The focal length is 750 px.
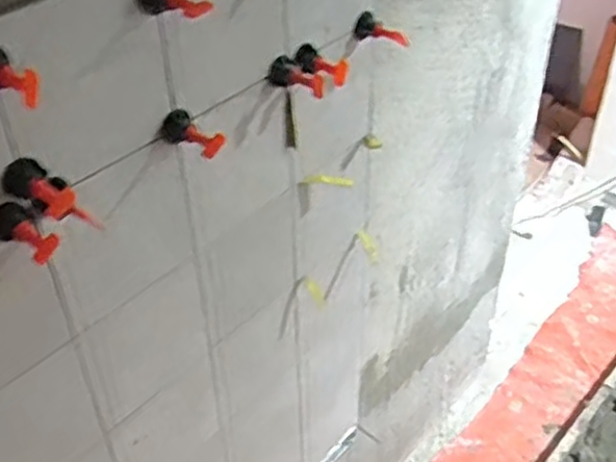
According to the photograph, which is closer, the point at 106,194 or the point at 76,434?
the point at 106,194

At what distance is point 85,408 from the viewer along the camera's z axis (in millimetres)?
749

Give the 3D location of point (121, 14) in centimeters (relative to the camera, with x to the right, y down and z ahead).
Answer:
(-14.5, -16.9, 59.1)

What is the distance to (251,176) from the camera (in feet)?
2.659

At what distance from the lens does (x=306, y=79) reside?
770 mm

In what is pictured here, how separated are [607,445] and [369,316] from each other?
0.810 meters

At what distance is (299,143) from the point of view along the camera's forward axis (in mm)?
838

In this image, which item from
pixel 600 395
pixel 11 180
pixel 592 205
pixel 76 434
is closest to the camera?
pixel 11 180

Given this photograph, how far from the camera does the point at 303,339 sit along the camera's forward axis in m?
1.053

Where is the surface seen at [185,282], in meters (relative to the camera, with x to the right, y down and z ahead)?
(-0.128, 0.054, 0.790)

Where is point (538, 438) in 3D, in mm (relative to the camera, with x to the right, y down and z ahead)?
(553, 498, 1791)

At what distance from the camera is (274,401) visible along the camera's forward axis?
1077 mm

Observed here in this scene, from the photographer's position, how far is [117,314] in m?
0.729

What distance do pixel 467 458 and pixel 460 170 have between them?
0.779m

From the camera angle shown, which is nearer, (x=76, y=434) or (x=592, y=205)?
(x=76, y=434)

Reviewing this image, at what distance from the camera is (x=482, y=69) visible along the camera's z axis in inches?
47.47

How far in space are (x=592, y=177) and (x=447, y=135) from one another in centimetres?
149.2

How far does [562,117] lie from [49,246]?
90.87 inches

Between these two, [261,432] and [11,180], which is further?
[261,432]

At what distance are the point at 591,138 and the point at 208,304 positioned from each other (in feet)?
6.671

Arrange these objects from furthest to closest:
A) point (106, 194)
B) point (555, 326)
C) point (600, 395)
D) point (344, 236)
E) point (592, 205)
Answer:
1. point (592, 205)
2. point (555, 326)
3. point (600, 395)
4. point (344, 236)
5. point (106, 194)

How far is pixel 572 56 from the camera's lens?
8.608 ft

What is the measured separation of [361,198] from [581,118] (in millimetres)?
1788
